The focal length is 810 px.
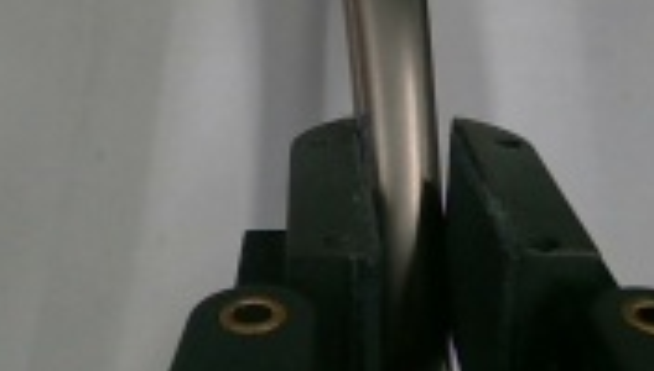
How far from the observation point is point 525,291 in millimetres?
75

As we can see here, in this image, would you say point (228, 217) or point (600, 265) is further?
point (228, 217)

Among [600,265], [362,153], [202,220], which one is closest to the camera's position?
[600,265]

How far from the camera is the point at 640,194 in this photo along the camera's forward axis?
15.6cm

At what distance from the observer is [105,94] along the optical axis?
164 mm

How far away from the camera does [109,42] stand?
0.553 ft

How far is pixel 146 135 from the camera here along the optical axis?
0.161m

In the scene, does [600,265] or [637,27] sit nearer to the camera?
[600,265]

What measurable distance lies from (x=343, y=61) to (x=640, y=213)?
66 mm

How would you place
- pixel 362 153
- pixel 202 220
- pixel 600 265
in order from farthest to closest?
1. pixel 202 220
2. pixel 362 153
3. pixel 600 265

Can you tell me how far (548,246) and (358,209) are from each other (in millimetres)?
19

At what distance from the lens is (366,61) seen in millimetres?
101

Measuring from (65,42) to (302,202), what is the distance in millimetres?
105

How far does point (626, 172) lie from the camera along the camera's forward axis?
0.158 metres

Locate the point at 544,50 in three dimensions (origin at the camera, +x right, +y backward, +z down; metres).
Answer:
(0.046, -0.169, -0.029)

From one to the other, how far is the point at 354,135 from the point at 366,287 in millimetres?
29

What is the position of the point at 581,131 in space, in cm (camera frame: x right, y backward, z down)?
(5.1, -16.1, -1.1)

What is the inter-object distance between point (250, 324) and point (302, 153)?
30 mm

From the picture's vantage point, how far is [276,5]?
0.172 meters

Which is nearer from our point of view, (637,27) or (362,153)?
(362,153)

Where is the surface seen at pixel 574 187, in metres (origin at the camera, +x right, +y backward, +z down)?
(0.048, -0.157, 0.000)

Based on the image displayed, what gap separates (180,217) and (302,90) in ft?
0.118

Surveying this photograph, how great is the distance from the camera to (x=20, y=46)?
6.63 inches
